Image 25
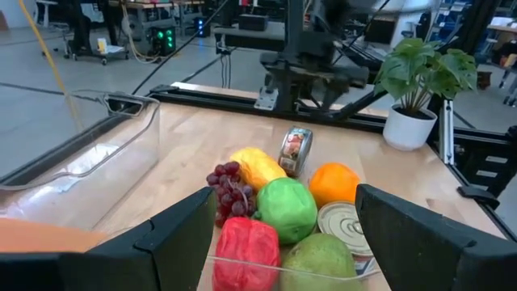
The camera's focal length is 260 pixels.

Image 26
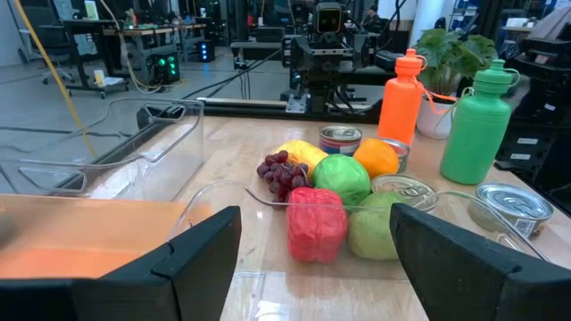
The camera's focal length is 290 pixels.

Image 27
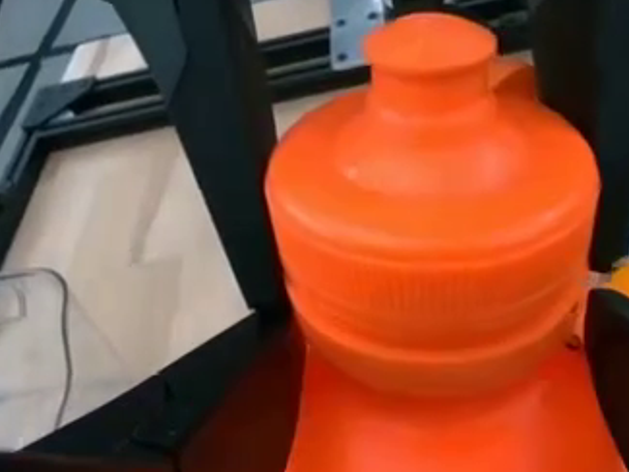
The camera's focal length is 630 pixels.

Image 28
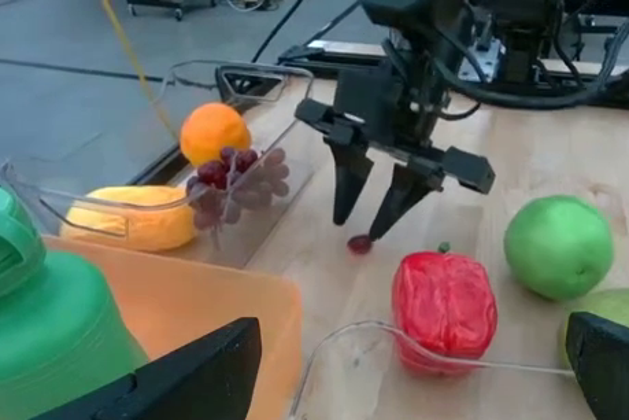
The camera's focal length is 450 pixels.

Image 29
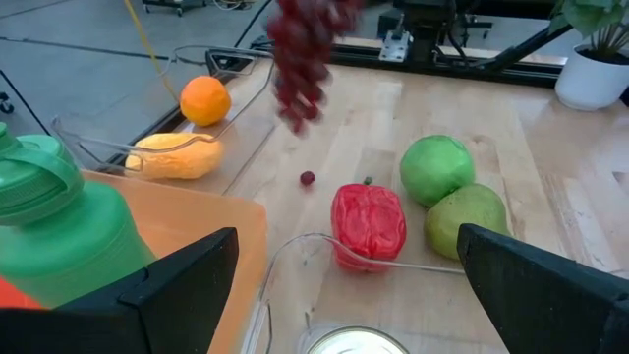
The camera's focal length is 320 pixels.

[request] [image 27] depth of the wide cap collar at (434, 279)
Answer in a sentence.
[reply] The scene depth at the wide cap collar at (434, 279) is 0.073 meters.
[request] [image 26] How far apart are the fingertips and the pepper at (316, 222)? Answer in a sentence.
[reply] The straight-line distance between the gripper tips and the pepper at (316, 222) is 0.193 meters.
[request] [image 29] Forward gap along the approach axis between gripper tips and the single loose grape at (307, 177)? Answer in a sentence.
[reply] Along the gripper's pointing direction, the single loose grape at (307, 177) lies ahead of the fingertips by 0.287 meters.
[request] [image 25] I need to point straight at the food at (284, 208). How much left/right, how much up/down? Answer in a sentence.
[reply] In the plane normal to the approach direction, the tool must move to align with the food at (284, 208) by 0.017 meters to the right and 0.113 meters down.
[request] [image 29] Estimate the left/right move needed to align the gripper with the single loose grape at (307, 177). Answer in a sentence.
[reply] Centering the tool tip on the single loose grape at (307, 177) calls for a sideways translation of 0.024 meters to the left.
